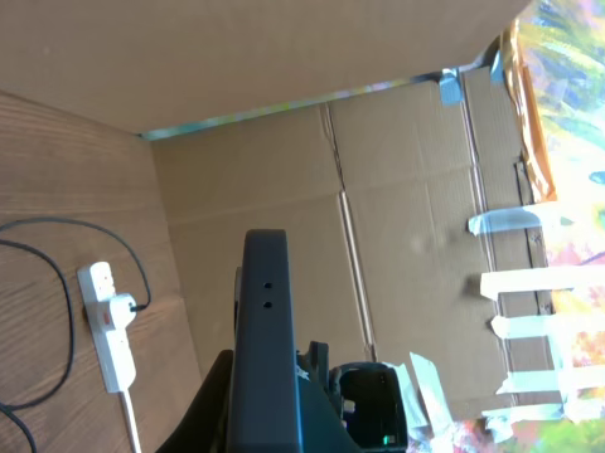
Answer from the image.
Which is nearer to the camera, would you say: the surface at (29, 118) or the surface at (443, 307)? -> The surface at (29, 118), by the look of it.
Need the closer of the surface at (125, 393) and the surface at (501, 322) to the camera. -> The surface at (125, 393) is nearer.
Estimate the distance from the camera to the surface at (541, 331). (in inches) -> Roughly 38.7 inches from the viewpoint.
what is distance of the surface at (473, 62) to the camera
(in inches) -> Somewhere near 35.8 inches.
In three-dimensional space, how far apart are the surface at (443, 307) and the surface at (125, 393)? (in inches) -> Estimated: 27.8 inches.
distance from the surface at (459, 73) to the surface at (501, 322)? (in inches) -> Looks like 22.8 inches.
